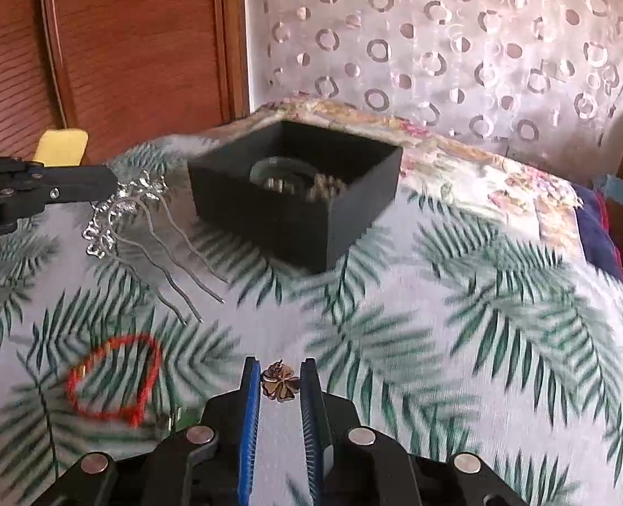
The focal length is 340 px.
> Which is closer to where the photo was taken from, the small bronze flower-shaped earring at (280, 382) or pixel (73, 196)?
the small bronze flower-shaped earring at (280, 382)
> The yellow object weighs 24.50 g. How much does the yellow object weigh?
24.50 g
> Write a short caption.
A gripper holds a small flower-shaped piece above a leaf-patterned cloth with jewelry and a black box.
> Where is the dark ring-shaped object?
In the black box
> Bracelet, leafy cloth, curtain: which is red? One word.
Bracelet
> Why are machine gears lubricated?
Lubrication reduces friction and wear between the gear teeth.
